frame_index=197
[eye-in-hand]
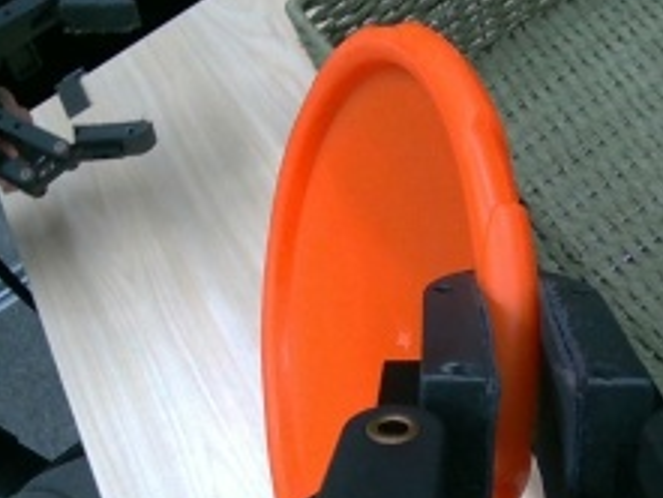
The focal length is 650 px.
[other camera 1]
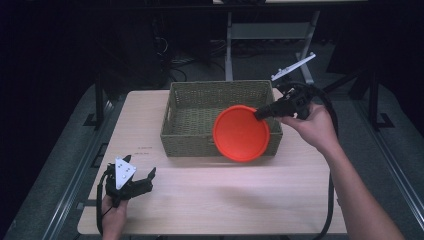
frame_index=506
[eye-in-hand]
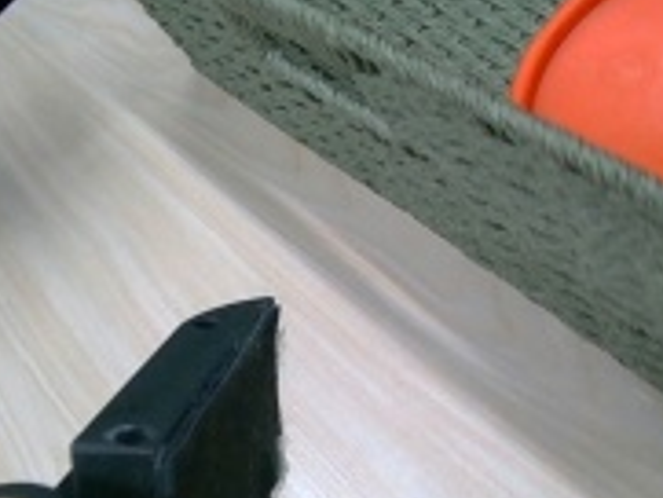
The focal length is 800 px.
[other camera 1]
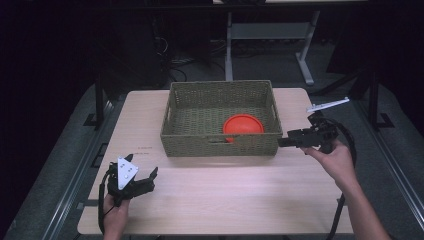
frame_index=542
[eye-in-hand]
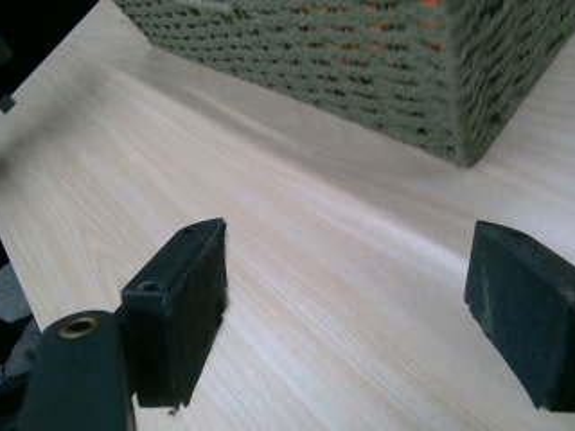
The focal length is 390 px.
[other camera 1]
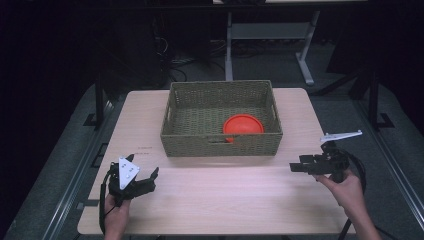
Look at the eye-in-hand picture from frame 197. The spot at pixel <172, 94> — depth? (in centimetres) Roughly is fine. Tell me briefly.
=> 56 centimetres.
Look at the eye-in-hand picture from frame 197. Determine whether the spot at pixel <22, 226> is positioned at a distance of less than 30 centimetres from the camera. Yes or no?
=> no
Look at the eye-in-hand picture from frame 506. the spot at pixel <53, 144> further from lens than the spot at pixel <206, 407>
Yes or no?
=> yes
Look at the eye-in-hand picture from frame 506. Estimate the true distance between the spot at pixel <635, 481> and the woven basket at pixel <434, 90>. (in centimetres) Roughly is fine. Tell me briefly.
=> approx 14 centimetres
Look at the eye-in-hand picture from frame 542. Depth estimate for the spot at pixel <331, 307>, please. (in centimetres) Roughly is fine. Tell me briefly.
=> About 20 centimetres from the camera.
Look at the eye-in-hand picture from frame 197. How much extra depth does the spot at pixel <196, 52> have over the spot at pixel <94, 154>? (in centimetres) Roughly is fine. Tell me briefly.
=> Around 18 centimetres, I think.
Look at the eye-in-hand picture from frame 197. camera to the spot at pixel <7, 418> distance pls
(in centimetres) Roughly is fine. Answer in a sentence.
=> It's 138 centimetres away.
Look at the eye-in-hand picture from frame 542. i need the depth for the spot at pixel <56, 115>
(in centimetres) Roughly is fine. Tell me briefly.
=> Roughly 47 centimetres from the viewpoint.
